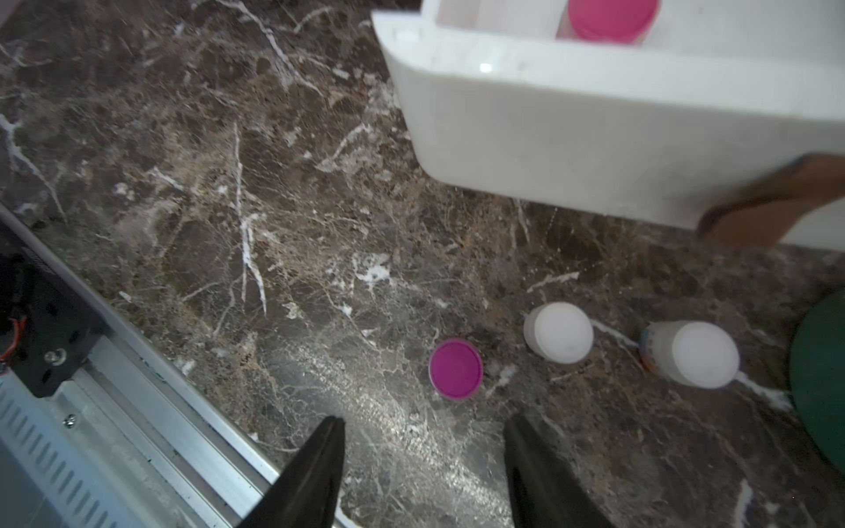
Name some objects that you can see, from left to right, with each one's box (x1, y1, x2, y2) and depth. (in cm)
- white plastic bin: [373, 0, 845, 249]; 7.3 cm
- magenta bottle cap: [429, 339, 483, 400]; 17.8 cm
- white capped bottle: [523, 302, 594, 363]; 17.2 cm
- magenta bottle cap: [567, 0, 660, 44]; 11.2 cm
- white capped bottle: [639, 321, 739, 389]; 16.1 cm

